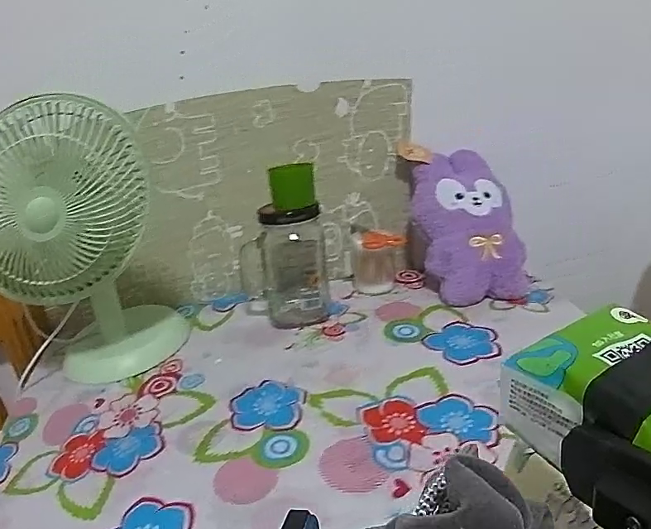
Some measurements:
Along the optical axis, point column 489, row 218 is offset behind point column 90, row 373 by 83 millimeters.
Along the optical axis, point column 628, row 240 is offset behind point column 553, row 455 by 674 millimeters.
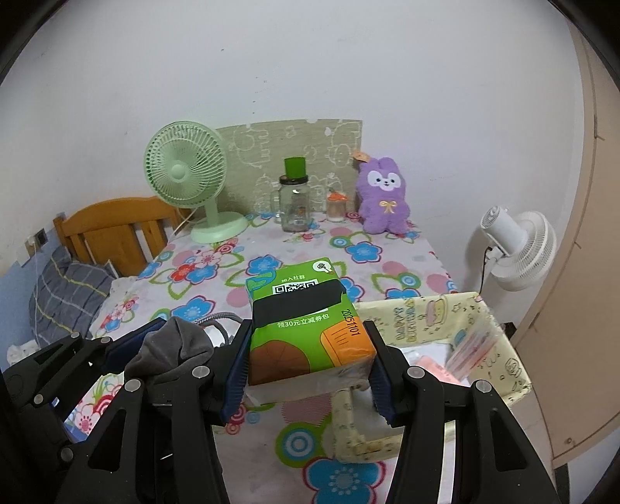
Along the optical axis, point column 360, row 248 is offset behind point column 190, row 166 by 98 millimeters.
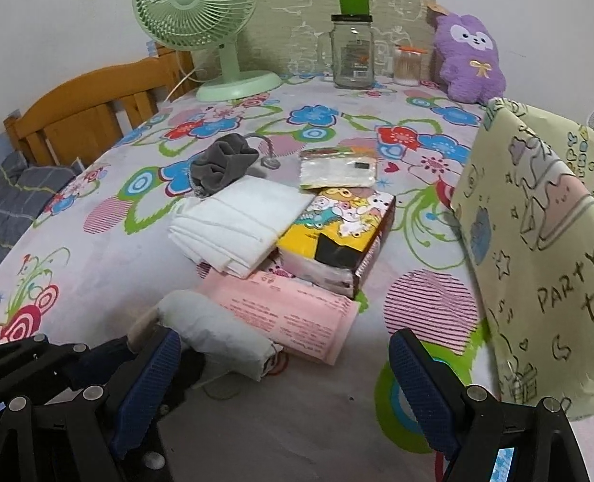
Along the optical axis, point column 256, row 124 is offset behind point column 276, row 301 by 212 millimeters.
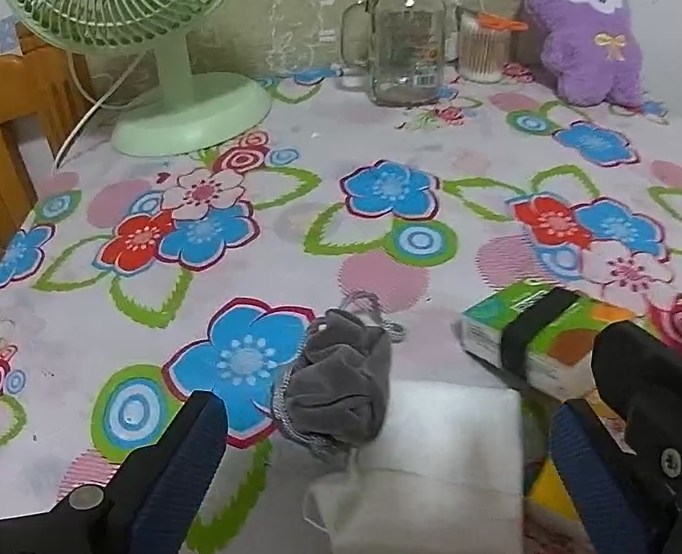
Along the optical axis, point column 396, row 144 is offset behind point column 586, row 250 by 117 millimeters.
